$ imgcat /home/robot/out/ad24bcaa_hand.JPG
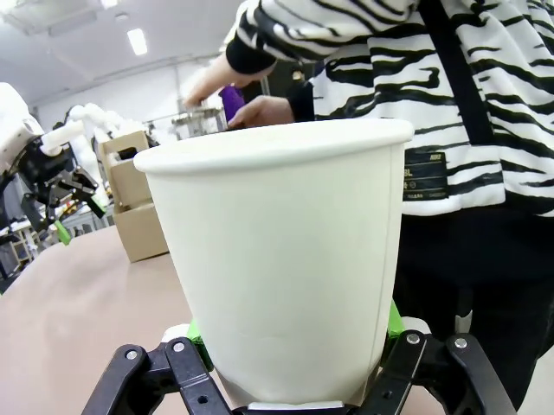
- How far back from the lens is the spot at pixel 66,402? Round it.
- It's roughly 21 cm from the lens.
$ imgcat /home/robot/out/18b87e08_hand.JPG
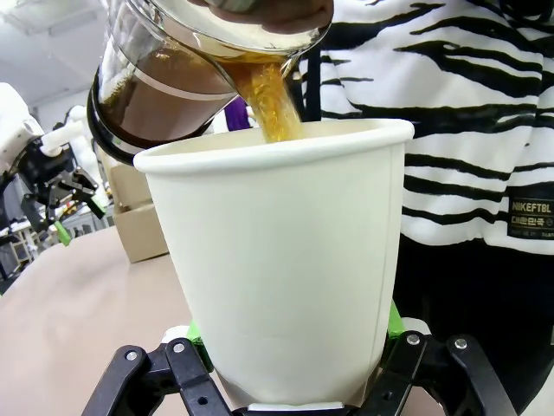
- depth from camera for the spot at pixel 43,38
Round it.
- About 239 cm from the camera.
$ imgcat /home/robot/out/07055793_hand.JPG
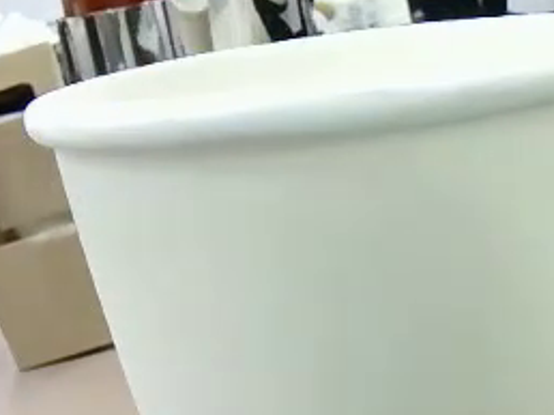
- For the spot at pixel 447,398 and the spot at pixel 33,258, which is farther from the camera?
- The more distant is the spot at pixel 33,258.
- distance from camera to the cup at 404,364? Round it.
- 7 cm.
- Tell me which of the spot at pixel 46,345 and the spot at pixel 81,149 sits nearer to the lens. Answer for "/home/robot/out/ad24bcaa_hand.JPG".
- The spot at pixel 46,345, by the look of it.
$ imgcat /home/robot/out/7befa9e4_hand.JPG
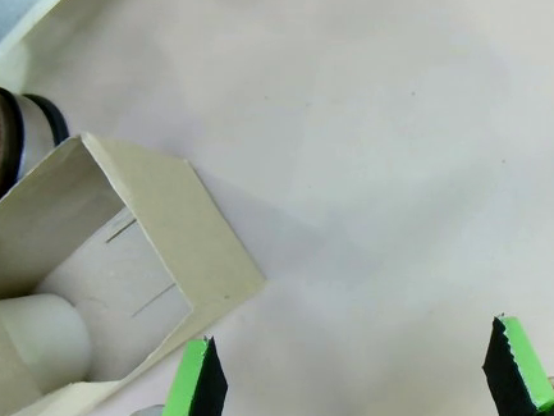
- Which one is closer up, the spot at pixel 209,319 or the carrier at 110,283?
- The spot at pixel 209,319 sits closer.
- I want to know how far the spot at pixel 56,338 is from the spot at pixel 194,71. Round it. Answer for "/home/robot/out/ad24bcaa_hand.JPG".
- Best guess: 636 cm.
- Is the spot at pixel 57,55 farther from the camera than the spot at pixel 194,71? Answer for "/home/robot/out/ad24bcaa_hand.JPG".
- No
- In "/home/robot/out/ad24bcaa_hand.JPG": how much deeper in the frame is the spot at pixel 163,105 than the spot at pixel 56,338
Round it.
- Something like 538 cm.
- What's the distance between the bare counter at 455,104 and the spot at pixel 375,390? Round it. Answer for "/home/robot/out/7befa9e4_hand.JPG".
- Roughly 16 cm in a straight line.
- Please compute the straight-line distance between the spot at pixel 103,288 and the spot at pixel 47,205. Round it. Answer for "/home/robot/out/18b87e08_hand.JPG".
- I get 16 cm.
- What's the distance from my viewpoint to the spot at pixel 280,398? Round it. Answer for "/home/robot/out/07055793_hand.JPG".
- 7 cm or so.
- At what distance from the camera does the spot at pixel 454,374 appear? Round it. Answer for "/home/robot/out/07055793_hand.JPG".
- I'd estimate 7 cm.
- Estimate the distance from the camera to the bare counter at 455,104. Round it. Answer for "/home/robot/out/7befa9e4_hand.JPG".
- Estimated at 23 cm.
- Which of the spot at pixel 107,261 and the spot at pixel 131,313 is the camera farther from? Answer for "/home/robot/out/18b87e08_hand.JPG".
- The more distant is the spot at pixel 107,261.
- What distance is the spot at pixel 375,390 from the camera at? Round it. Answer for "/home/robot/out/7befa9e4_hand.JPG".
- I'd estimate 23 cm.
